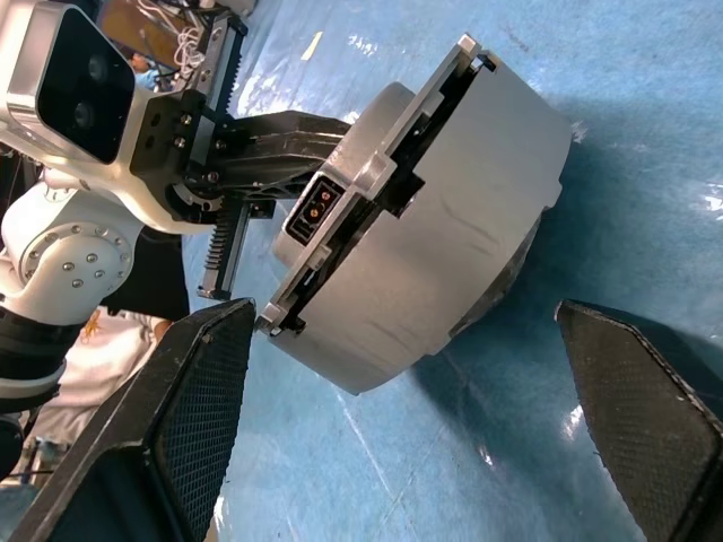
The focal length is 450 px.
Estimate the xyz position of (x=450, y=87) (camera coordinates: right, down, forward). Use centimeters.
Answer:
(2.0, -3.9, 9.3)

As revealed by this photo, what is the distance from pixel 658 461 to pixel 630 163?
0.234 feet

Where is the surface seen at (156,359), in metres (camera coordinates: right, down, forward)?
(-0.031, 0.014, 0.070)

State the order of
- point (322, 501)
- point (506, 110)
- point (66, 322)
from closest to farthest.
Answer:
point (506, 110)
point (322, 501)
point (66, 322)

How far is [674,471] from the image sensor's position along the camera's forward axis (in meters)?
0.063

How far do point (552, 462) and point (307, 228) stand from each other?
77mm

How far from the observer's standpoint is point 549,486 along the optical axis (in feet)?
0.318

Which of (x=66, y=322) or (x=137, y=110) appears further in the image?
(x=66, y=322)

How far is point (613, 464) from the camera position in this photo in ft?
0.251

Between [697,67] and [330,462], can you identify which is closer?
[697,67]

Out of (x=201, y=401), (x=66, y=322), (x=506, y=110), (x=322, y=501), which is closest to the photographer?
(x=201, y=401)

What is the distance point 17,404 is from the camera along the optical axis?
0.260 meters

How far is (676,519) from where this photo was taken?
63 millimetres

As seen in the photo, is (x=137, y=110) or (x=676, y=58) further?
(x=137, y=110)

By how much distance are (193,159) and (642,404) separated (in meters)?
0.155

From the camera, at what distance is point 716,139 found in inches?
3.67

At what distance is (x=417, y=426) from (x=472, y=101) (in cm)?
9.2

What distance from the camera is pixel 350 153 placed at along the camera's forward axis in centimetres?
9.6

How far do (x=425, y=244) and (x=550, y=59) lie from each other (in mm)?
93

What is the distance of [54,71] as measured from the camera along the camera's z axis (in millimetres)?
130

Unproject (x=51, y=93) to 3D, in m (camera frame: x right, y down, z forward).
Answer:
(-0.091, -0.053, 0.131)

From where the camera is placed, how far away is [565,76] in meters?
0.130

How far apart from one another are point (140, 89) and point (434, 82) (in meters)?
0.125
